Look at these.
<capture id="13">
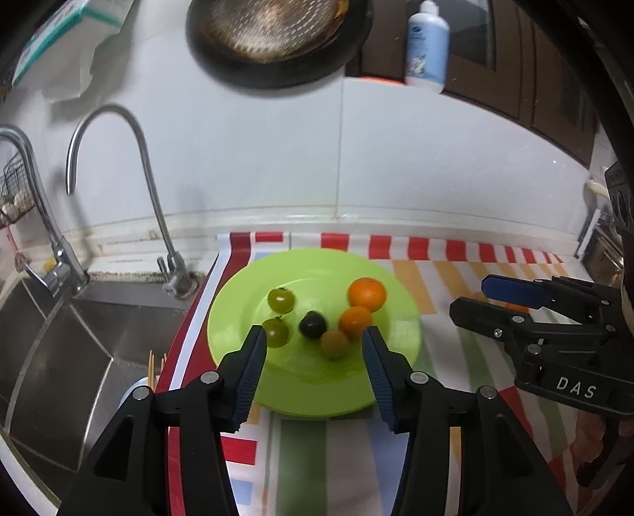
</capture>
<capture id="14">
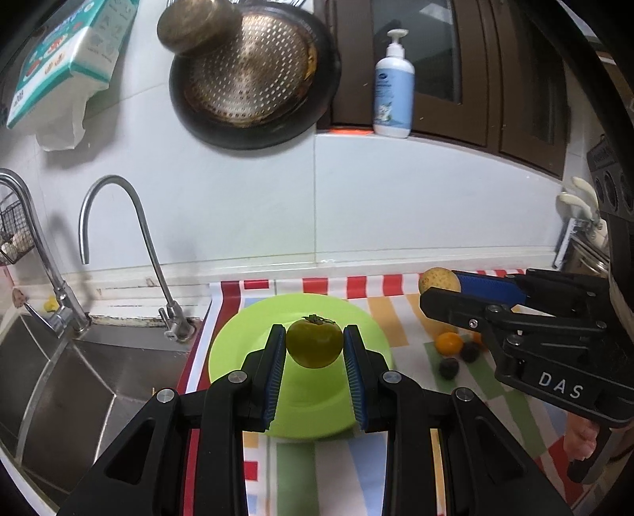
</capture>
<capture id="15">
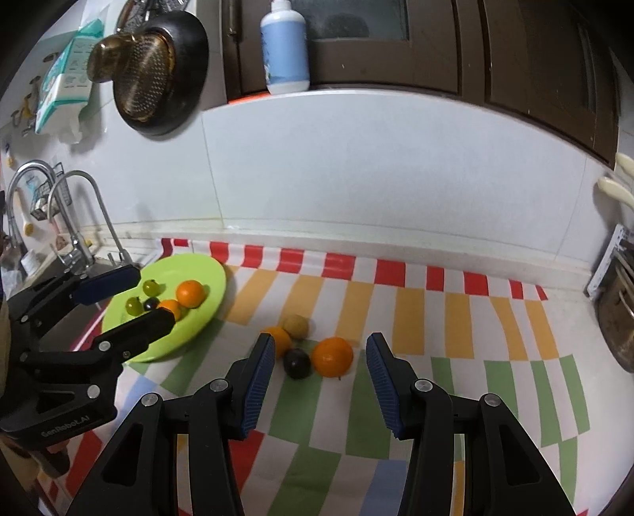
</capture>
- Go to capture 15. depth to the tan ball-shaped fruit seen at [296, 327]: 0.251 m.
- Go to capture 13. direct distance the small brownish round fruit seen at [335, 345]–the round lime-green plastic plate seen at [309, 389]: 0.046 m.
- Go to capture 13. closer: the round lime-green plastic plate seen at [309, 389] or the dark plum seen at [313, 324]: The round lime-green plastic plate.
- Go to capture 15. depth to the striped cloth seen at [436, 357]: 0.230 m.
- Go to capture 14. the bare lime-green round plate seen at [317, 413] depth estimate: 0.216 m.
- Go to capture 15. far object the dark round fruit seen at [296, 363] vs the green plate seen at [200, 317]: The green plate.
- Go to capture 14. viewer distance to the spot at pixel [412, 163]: 0.323 m.
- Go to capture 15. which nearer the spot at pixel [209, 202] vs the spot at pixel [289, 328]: The spot at pixel [289, 328].
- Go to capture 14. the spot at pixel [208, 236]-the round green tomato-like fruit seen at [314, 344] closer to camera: The round green tomato-like fruit seen at [314, 344].
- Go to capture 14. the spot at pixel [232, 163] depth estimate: 0.301 m.
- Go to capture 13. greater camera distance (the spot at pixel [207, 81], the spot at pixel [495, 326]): The spot at pixel [207, 81].
